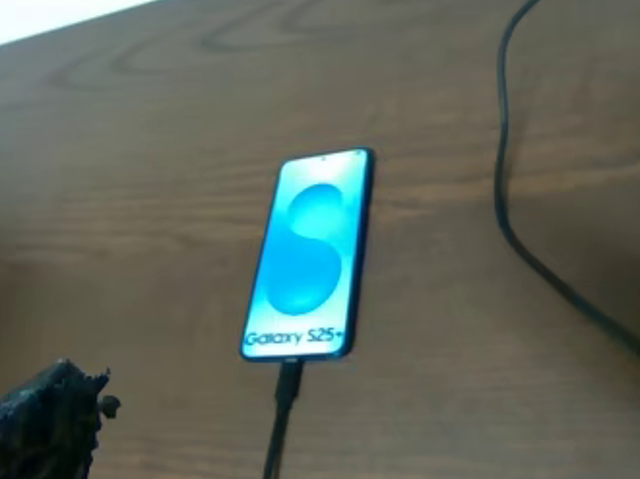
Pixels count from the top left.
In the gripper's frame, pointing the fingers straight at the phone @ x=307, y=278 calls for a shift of 2.0 in left and 6.7 in down.
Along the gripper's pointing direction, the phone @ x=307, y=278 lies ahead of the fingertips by 10.8 in.
